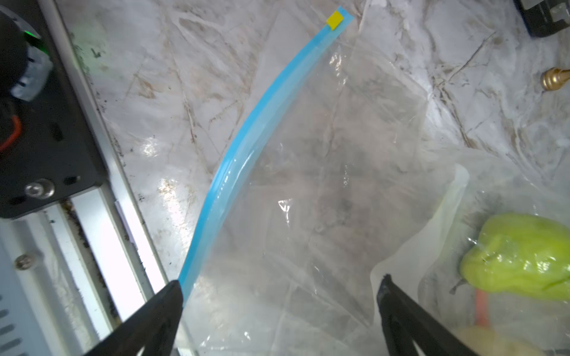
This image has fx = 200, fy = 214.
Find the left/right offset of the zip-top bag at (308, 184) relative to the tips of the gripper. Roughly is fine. 1 inch right
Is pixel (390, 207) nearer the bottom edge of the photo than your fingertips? No
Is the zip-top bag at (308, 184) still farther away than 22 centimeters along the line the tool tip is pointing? No
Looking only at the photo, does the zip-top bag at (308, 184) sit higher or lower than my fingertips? Higher
